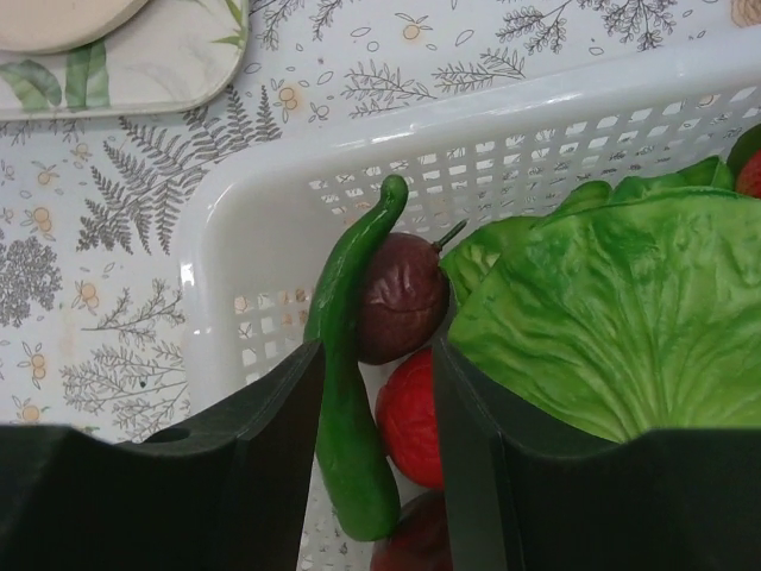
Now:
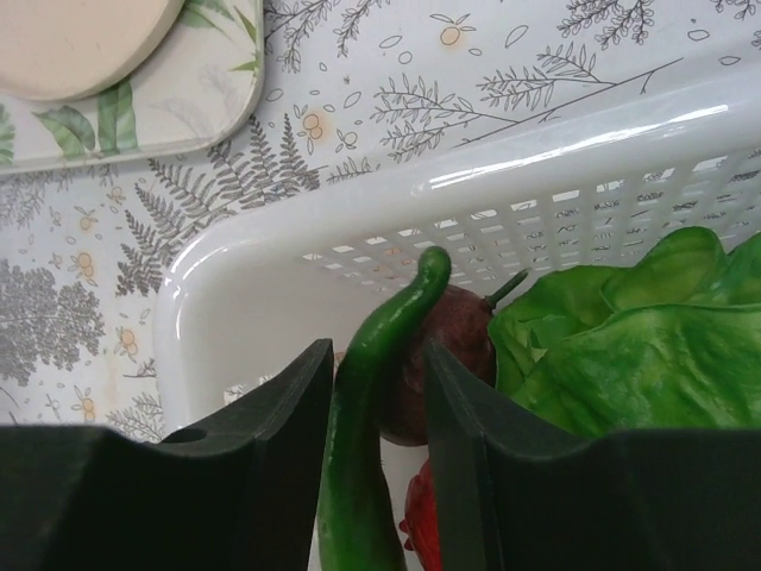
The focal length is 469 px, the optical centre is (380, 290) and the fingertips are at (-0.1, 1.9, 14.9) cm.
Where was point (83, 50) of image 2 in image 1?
[57, 6]
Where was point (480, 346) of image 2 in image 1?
[435, 276]
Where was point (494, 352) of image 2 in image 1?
[446, 280]
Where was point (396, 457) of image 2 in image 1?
[371, 373]
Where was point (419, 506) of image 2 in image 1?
[391, 403]
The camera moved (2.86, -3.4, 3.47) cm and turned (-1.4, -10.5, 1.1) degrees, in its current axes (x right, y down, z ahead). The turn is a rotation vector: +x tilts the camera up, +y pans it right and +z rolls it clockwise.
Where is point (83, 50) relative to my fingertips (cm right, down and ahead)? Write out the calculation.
In image 1: (57, 6)
Lens distortion: small
Without the rotation = (57, 6) rotated by (1.4, 10.5, -1.1) degrees = (162, 25)
Parallax in x = 162 - 83 = 79 px
Pixels from centre = 162 - 380 = -218 px
Depth = (focal length × move right - pixels from centre × move ahead) / parallax = (469 × 2.86 - (-218) × 3.47) / 79 = (1341.34 - (-756.46)) / 79 = 2097.8 / 79 = 26.6 cm
Right of the camera ≈ -17.1 cm
Down from the camera ≈ -13.8 cm
Offset = (right, down, depth) - fingertips = (-17.1, -13.8, 26.6) - (-0.1, 1.9, 14.9) = (-17.0, -15.7, 11.7) cm
Is that point where the fingertips would close? no
